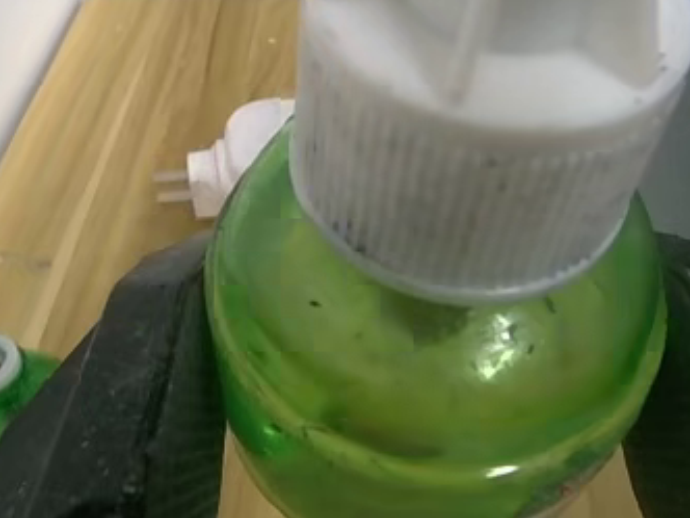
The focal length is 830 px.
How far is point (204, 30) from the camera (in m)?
0.472
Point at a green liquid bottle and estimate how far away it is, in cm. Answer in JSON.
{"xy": [418, 433], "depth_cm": 6.3}
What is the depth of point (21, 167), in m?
0.388
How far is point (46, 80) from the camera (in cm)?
43.9
